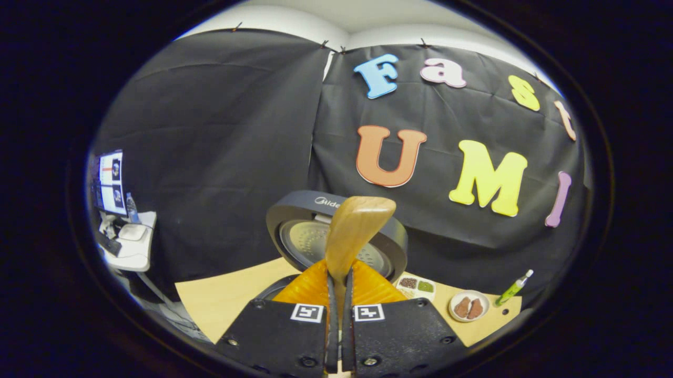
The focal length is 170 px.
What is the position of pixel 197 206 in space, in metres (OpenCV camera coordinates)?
(-0.830, 0.094, 0.750)

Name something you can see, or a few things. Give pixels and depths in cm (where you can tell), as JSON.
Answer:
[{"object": "green pen-like tube", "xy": [512, 288]}, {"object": "wooden spoon", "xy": [357, 226], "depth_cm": 9.3}, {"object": "lid", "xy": [294, 221], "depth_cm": 21.3}]

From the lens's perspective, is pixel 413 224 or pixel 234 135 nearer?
pixel 413 224

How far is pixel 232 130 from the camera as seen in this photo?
83.2cm

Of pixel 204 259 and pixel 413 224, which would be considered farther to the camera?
pixel 204 259

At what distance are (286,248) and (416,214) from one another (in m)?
0.596

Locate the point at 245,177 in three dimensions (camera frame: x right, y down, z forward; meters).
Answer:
(-0.543, -0.104, 0.896)

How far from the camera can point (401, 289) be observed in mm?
486

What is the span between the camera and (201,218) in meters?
0.774

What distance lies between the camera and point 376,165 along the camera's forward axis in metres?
0.743

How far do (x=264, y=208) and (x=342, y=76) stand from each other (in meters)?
0.957

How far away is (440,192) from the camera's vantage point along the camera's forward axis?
62.8 centimetres

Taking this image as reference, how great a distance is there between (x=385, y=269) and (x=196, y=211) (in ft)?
3.446

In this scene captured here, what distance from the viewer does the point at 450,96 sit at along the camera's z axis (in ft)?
1.735

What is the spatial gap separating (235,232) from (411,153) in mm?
1186

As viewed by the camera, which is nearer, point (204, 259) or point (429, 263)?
point (429, 263)

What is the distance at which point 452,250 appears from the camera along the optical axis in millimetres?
592

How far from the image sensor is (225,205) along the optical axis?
0.915 meters
